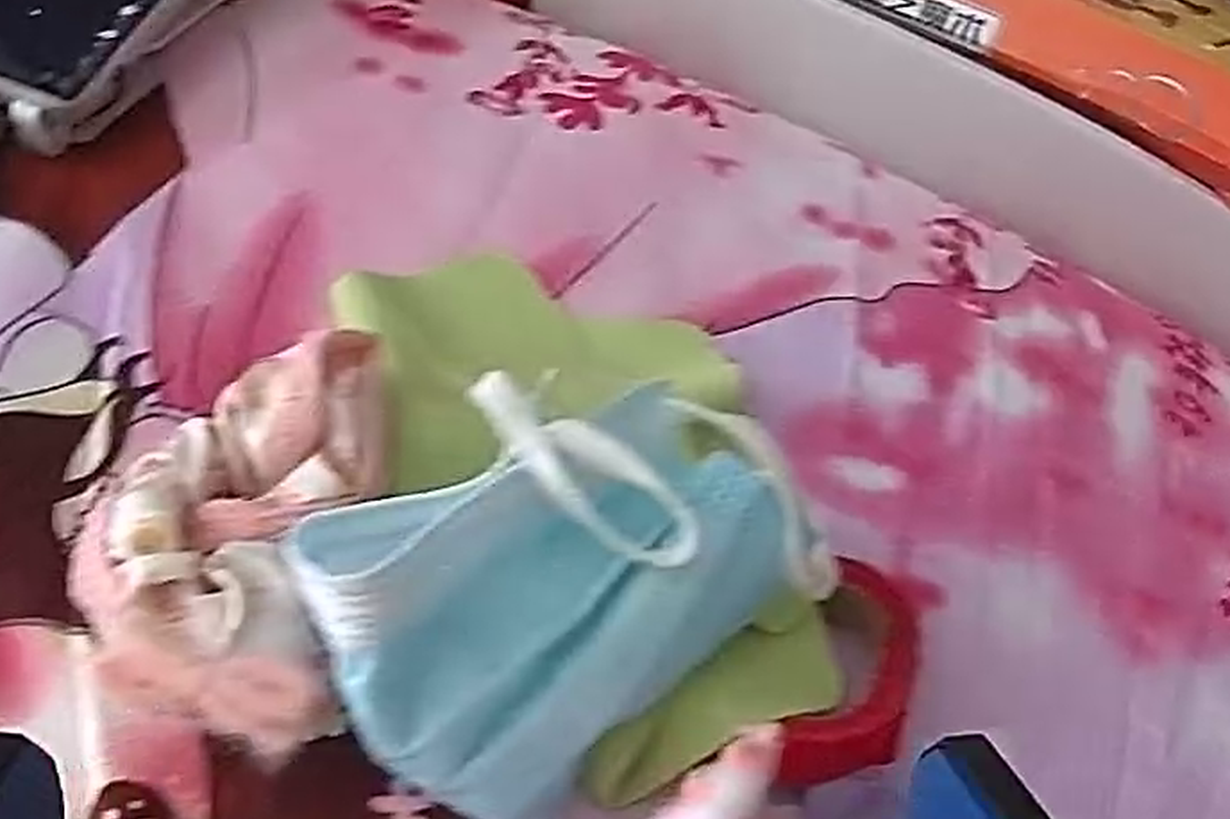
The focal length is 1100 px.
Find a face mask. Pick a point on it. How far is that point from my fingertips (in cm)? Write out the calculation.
Where the fingertips would meet: pixel (473, 730), depth ≈ 13.1 cm
Face mask: pixel (515, 614), depth ≈ 19.7 cm
Forward = object depth - fingertip depth = 19.7 - 13.1 = 6.6 cm
Right of the fingertips ≈ 0.8 cm
Down from the fingertips ≈ -0.4 cm
Total distance = √(forward² + right² + down²) = √(6.6² + 0.8² + (-0.4)²) = 6.7 cm
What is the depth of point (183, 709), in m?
0.19
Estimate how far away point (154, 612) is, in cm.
20.0
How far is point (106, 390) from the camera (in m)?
0.27
